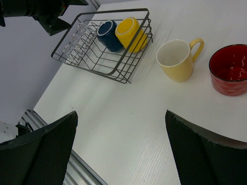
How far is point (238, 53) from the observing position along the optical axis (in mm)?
326

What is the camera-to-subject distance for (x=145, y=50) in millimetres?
542

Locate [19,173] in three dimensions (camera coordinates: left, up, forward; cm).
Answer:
(4.5, -3.6, 6.6)

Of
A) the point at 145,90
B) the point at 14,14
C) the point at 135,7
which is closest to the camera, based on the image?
the point at 14,14

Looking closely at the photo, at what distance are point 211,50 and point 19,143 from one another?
0.478m

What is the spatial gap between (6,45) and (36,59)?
0.441 ft

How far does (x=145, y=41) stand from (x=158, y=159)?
1.239 ft

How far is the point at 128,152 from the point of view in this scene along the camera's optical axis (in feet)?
1.371

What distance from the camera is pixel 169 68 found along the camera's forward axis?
35.8 cm

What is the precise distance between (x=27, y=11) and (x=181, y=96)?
16.19 inches

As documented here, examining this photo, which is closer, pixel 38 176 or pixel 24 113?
pixel 38 176

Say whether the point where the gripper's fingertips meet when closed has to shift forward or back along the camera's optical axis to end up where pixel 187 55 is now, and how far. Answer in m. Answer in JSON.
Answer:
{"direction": "forward", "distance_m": 0.191}

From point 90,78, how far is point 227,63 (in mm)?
473

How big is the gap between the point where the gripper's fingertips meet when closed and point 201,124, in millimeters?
286

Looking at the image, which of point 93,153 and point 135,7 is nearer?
point 93,153

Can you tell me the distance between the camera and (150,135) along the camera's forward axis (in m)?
0.407

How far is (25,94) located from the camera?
777 mm

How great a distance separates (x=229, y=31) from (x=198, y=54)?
122 millimetres

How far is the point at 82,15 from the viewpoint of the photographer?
34.26 inches

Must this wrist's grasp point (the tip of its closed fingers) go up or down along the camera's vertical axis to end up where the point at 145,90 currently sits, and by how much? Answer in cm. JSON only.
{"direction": "up", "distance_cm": 2.7}

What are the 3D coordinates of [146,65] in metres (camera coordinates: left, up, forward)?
(-0.080, 0.093, 0.513)

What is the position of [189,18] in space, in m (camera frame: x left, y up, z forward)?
(-0.224, 0.252, 0.504)

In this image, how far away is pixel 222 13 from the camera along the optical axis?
0.449 meters

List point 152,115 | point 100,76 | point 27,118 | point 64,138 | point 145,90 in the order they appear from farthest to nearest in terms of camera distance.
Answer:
point 27,118
point 100,76
point 145,90
point 152,115
point 64,138

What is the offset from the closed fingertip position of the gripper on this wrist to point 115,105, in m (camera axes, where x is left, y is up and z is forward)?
(0.021, -0.023, 0.359)

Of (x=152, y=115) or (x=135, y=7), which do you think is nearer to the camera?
(x=152, y=115)

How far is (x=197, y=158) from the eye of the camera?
0.276 feet
